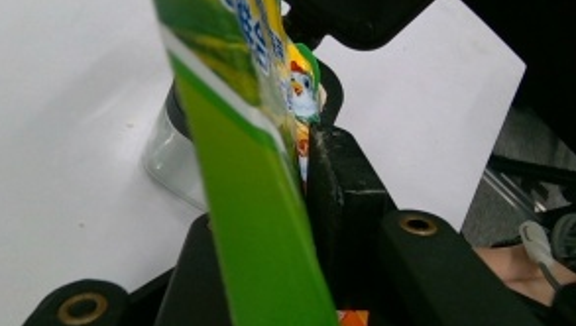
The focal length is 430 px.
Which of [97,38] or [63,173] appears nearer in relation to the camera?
[63,173]

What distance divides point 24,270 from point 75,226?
1.20 inches

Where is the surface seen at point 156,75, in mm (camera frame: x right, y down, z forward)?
(-84, -56, 266)

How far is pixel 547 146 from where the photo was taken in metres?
1.530

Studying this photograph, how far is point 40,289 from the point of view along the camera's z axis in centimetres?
19.7

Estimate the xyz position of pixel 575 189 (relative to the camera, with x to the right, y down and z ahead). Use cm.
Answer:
(87.9, 8.1, 138.7)

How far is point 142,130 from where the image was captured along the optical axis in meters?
0.248

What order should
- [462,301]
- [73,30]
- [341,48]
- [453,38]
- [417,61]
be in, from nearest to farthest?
[462,301] → [73,30] → [341,48] → [417,61] → [453,38]

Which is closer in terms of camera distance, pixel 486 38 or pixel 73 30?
pixel 73 30

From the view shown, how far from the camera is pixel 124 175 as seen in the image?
0.772 feet

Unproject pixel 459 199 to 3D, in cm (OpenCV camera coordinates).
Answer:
(13.5, 2.9, 35.2)

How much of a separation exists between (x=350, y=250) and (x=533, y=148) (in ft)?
5.370

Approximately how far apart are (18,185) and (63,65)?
0.251 feet

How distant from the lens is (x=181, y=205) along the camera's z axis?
245 mm

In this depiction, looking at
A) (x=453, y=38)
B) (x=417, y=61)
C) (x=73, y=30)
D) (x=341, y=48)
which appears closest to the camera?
(x=73, y=30)

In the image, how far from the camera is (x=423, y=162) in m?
0.348

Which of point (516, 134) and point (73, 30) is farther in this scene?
point (516, 134)

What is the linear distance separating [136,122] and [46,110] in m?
0.050

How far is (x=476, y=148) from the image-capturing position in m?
0.382

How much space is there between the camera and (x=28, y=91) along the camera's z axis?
0.225m

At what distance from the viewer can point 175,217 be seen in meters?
0.241

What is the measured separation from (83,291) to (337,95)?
0.172 metres

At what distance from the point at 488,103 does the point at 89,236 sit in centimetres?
36.2
